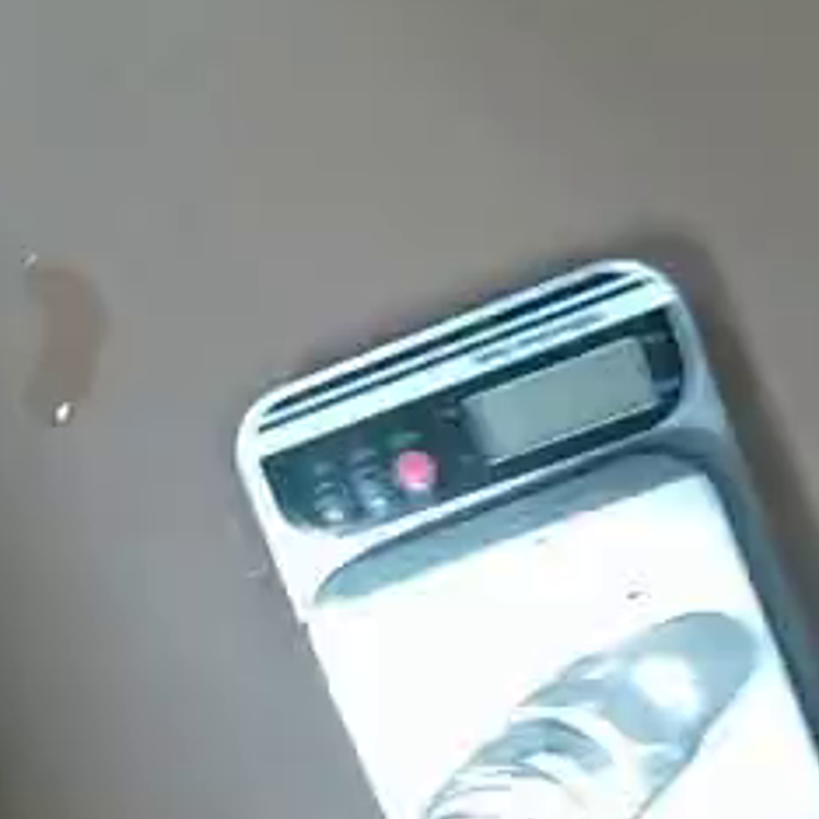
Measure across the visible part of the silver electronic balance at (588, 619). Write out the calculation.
True size ≈ 14.1 cm
Edge pixels: (342, 713), (768, 552)
Size in the image = sqrt((768 - 342)^2 + (713 - 552)^2) = 455 px
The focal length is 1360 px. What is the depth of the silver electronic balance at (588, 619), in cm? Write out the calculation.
Depth = focal length * true size / size in the image = 1360 * 14.1 / 455 = 42.1 cm
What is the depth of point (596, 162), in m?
0.41
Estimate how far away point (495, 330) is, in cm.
41.0
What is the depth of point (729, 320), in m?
0.41
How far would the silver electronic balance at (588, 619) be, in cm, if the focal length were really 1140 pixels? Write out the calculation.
Depth = focal length * true size / size in the image = 1140 * 14.1 / 455 = 35.3 cm
